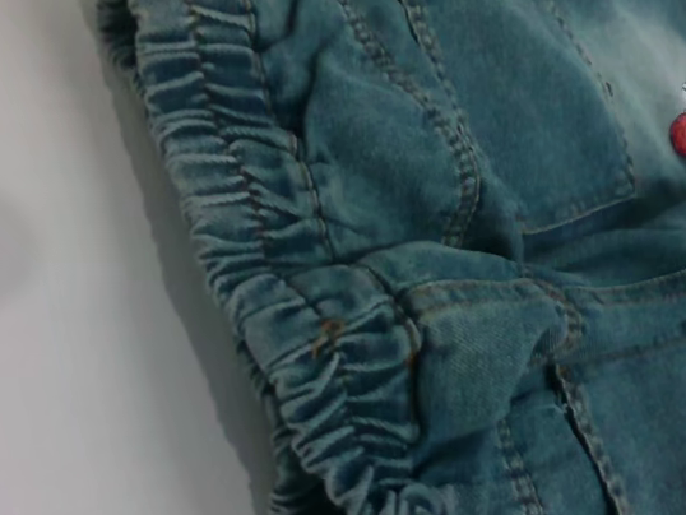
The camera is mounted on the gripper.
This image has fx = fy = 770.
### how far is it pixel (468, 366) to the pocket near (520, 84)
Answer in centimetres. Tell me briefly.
approx 16 cm

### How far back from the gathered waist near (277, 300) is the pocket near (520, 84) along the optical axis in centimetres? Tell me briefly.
Roughly 12 cm farther from the camera.

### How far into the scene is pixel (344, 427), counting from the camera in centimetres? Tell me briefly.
21 cm from the camera.

